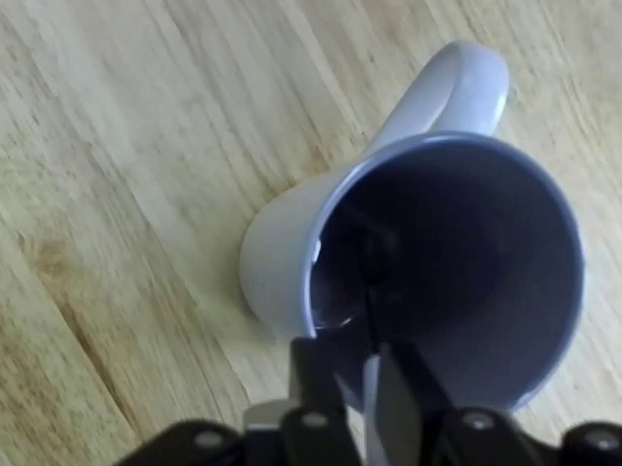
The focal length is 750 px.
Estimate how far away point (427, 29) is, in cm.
32.7
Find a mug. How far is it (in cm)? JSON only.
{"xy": [417, 247], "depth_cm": 29.7}
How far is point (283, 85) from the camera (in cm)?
31.9
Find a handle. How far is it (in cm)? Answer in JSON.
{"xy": [452, 102], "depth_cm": 22.2}
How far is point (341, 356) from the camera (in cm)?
30.1
